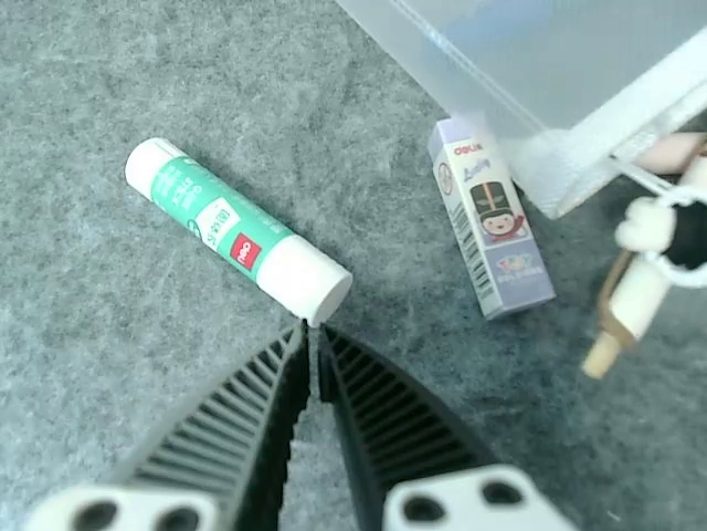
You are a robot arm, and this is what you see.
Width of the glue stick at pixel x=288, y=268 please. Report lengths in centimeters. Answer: 2.0 cm
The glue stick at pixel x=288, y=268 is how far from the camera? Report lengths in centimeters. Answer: 15.7 cm
